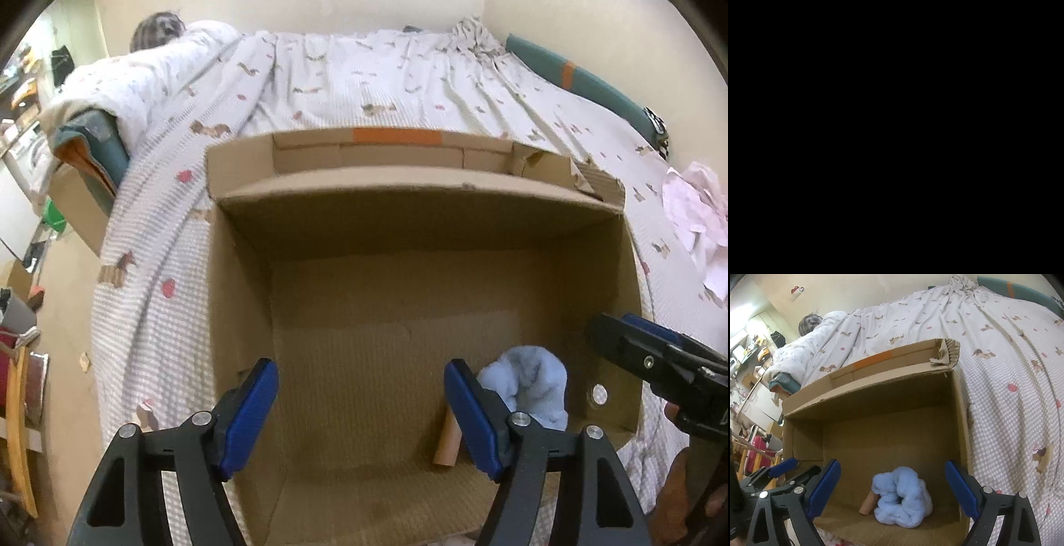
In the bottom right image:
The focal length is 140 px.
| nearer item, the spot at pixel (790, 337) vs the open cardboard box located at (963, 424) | The open cardboard box located at (963, 424) |
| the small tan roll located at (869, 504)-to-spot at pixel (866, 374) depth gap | 13.5cm |
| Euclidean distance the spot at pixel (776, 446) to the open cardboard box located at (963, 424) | 199.4cm |
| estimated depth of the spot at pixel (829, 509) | 19.5cm |
